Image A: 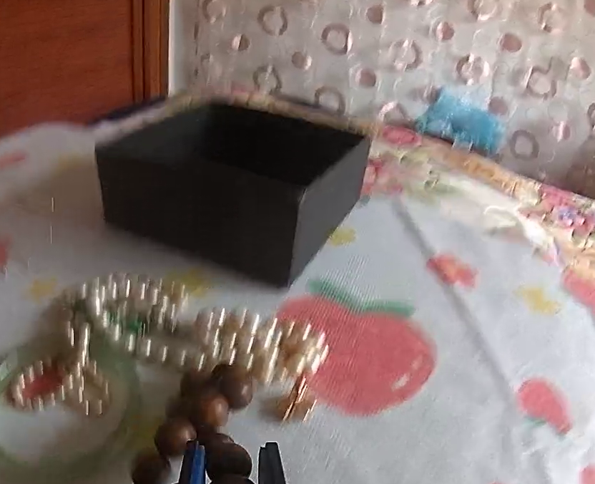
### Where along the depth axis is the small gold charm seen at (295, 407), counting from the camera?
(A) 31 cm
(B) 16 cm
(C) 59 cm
B

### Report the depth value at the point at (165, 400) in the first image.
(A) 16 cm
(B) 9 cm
A

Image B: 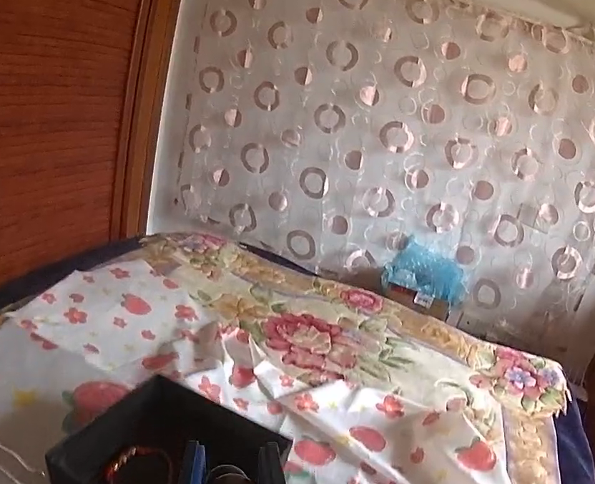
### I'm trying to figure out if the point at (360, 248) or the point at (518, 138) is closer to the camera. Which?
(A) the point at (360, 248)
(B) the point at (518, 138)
B

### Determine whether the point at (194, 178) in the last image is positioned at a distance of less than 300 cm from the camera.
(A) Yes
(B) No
A

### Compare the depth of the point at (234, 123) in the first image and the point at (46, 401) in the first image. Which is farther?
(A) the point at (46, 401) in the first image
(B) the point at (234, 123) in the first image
B

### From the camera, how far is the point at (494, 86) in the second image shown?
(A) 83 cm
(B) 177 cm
B

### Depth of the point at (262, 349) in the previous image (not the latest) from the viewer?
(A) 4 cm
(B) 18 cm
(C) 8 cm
B

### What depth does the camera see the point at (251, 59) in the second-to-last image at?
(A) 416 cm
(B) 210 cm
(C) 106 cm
B

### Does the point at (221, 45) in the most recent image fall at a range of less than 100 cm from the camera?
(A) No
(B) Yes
A

